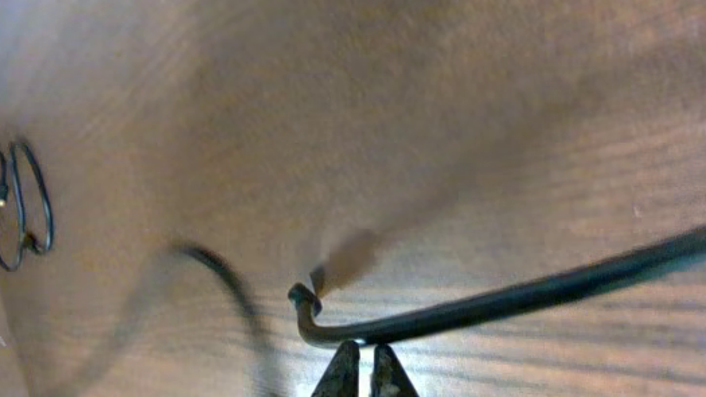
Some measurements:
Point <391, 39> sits 6 inches from the camera.
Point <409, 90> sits 6 inches from the camera.
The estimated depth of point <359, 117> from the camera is 7 inches.
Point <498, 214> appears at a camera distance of 6 inches.
